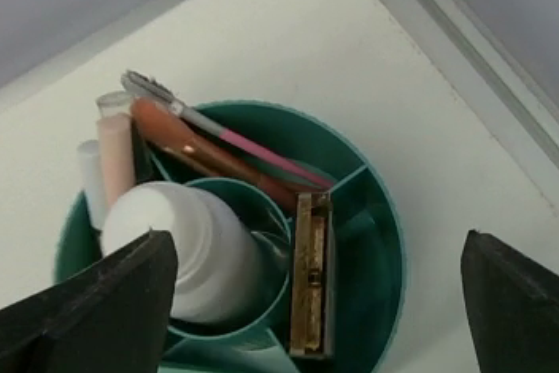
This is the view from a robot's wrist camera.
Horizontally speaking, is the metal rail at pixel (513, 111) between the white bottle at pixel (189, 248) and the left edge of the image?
no
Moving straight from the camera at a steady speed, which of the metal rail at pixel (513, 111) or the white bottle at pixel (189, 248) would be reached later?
the metal rail
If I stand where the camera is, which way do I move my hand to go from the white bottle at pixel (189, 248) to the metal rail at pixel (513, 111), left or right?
right
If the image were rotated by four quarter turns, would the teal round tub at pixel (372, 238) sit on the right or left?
right
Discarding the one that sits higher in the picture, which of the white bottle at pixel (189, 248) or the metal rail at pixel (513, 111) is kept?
the white bottle
